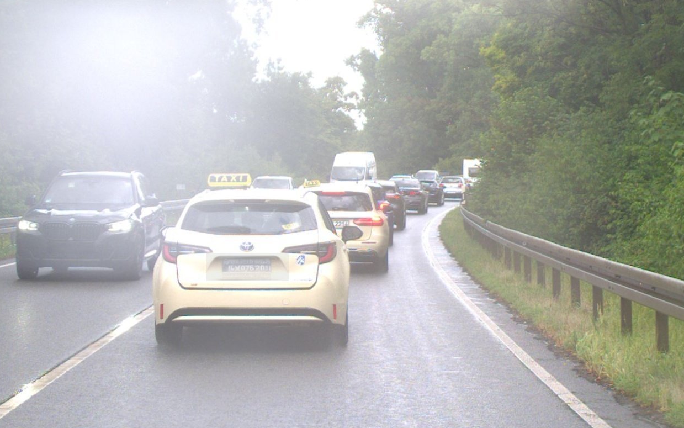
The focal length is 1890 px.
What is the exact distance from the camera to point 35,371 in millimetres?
14940

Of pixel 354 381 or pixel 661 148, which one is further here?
pixel 661 148

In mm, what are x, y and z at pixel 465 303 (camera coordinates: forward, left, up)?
(23740, -1547, -1115)

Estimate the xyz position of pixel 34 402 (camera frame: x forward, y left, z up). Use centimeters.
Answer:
(1279, 208, -127)

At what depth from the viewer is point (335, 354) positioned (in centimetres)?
1662

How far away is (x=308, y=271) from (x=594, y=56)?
43081 mm

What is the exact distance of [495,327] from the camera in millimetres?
19811

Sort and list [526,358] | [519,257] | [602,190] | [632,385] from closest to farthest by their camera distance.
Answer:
[632,385] < [526,358] < [519,257] < [602,190]

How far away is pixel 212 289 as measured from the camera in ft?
52.9

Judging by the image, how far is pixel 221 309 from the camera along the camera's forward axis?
16.1m

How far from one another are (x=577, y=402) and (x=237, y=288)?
155 inches

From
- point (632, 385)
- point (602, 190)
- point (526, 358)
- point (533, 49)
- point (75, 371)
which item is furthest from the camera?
point (533, 49)

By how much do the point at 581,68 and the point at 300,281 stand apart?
44.0 meters

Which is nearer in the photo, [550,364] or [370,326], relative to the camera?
[550,364]

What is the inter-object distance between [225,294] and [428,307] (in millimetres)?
6899

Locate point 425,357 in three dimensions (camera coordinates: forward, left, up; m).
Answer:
(16.45, -0.73, -1.24)

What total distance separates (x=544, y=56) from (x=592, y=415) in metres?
47.7

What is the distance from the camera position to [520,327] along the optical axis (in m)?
19.9

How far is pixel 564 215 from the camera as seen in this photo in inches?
1421

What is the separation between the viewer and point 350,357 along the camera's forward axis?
16400 millimetres

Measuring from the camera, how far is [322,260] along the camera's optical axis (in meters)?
16.1

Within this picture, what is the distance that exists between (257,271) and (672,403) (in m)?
4.69
